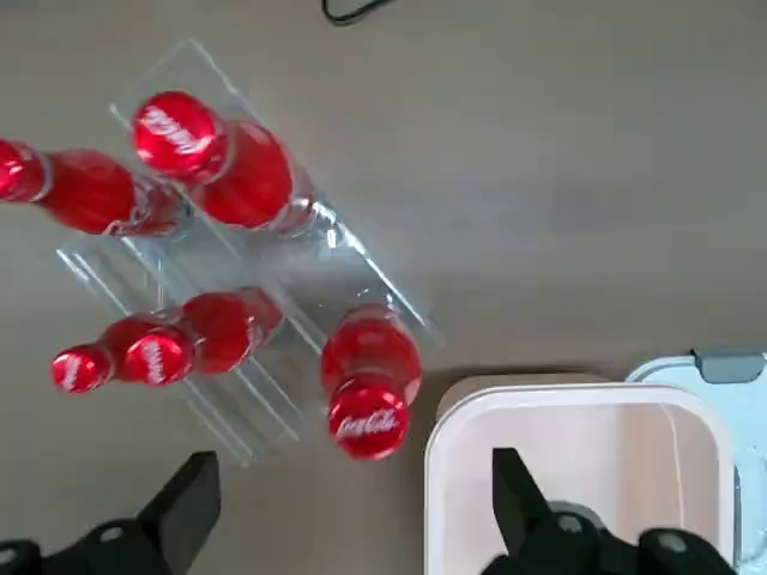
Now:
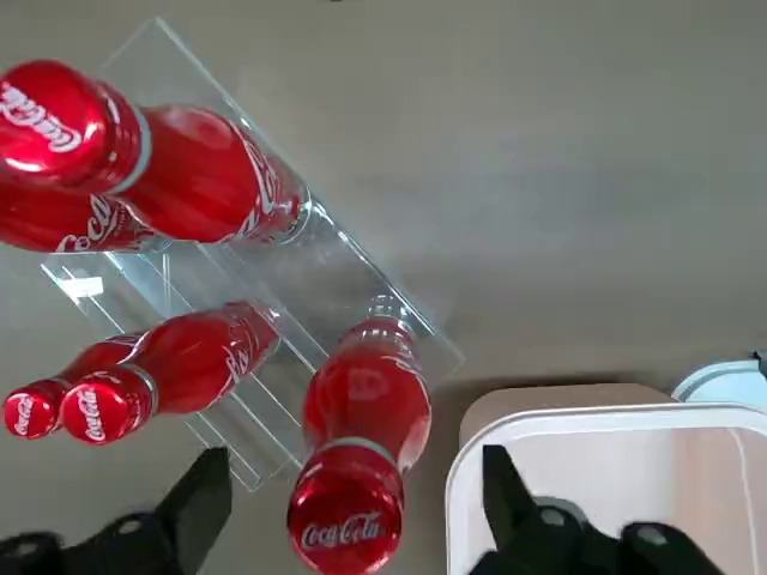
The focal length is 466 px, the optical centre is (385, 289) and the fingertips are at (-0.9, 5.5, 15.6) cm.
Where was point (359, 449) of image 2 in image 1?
[374, 374]
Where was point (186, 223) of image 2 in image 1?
[239, 212]
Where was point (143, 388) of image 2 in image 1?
[191, 344]
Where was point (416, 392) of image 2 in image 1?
[412, 351]
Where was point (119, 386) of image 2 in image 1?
[174, 339]
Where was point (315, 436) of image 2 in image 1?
[333, 380]
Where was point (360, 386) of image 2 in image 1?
[369, 337]
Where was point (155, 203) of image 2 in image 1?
[221, 194]
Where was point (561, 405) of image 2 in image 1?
[528, 385]
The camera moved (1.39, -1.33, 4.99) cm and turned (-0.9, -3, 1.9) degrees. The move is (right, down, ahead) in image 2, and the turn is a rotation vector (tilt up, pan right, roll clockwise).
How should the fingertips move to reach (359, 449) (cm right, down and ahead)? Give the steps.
Match in image 1: (374, 374)
Lens distortion: small
With the camera's turn undone = (374, 374) rotated by (0.9, 3, -1.9) degrees = (401, 366)
Shift in y = 366 - 449 = -83 px
Pixels from centre = 366 - 289 = 77 px
Depth = (focal length · move down - pixels from centre · move ahead) / shift = (466 · (-1.33) - 77 · 4.99) / (-83) = (-619.78 - 384.23) / (-83) = -1004.01 / (-83) = 12.1 cm
Right of the camera = (x - centre x) · depth / focal length = (359 - 385) · 12.1 / 466 = -0.7 cm
Down from the camera = (y - centre y) · depth / focal length = (449 - 289) · 12.1 / 466 = 4.2 cm
Offset = (right, down, depth) - fingertips = (-0.7, 4.2, 12.1) - (-0.9, 5.5, 15.6) = (0.2, -1.3, -3.5) cm
Between the fingers? maybe
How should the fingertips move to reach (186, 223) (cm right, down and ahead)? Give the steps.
Match in image 1: (239, 212)
Lens distortion: small
With the camera's turn undone = (239, 212) rotated by (0.9, 3, -1.9) degrees = (262, 210)
Shift in x = 262 - 186 = 76 px
Pixels from centre = 262 - 385 = -123 px
Depth = (focal length · move right - pixels from centre · move ahead) / shift = (466 · 1.39 - (-123) · 4.99) / 76 = (647.74 - (-613.77)) / 76 = 1261.51 / 76 = 16.6 cm
Right of the camera = (x - centre x) · depth / focal length = (186 - 385) · 16.6 / 466 = -7.1 cm
Down from the camera = (y - centre y) · depth / focal length = (223 - 289) · 16.6 / 466 = -2.4 cm
Offset = (right, down, depth) - fingertips = (-7.1, -2.4, 16.6) - (-0.9, 5.5, 15.6) = (-6.2, -7.9, 1.0) cm
Between the fingers? no
